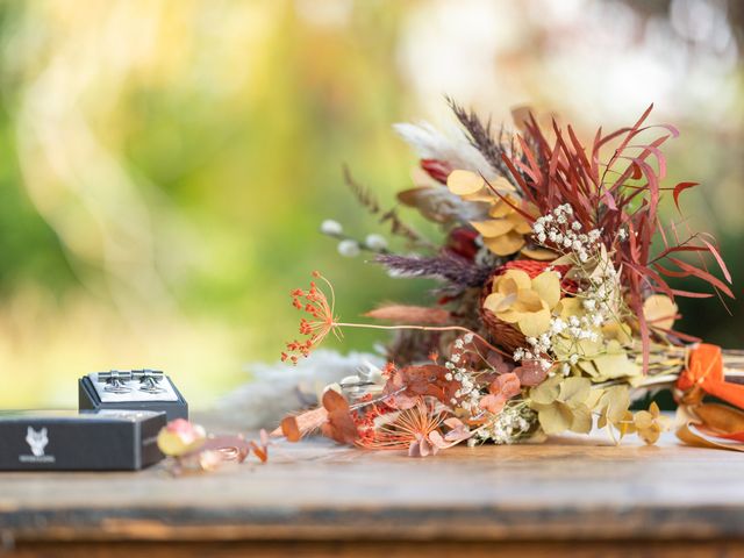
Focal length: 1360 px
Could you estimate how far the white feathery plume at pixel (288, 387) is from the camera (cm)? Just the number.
117
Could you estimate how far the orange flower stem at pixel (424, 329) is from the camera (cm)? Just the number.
106
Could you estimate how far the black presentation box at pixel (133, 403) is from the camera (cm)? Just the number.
94
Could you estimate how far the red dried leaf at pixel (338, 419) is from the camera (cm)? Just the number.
97
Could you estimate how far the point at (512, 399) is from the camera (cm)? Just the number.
101
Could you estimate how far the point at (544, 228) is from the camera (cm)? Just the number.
102
